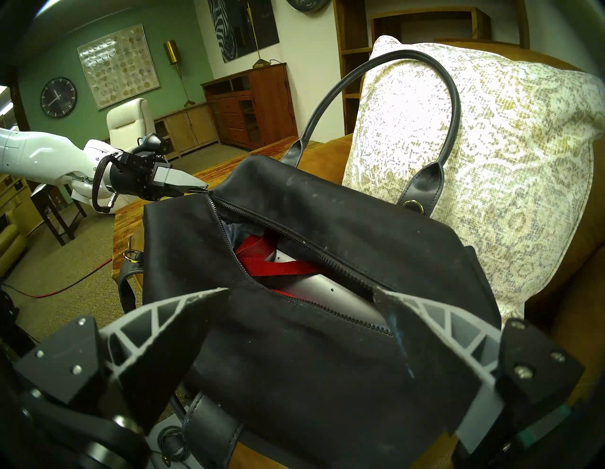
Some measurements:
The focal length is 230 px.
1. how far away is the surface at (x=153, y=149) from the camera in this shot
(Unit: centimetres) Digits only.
37.5
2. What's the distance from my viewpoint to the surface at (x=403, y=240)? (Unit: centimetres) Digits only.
16.9
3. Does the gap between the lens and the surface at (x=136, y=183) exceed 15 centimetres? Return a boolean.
True
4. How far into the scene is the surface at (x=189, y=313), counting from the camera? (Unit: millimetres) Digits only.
80
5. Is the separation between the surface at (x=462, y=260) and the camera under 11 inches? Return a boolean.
True
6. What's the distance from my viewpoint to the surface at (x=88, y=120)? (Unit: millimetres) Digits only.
3015
